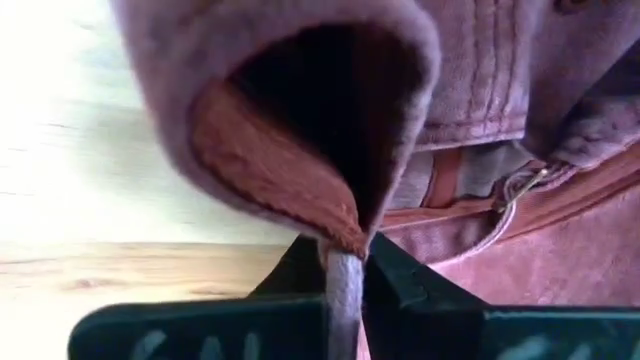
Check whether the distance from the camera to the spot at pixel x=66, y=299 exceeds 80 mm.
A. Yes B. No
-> A. Yes
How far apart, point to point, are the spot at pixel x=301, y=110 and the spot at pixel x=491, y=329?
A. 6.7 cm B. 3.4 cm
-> A. 6.7 cm
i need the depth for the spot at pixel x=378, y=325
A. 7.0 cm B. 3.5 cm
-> A. 7.0 cm
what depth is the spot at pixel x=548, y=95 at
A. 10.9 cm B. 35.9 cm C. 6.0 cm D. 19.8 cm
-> A. 10.9 cm
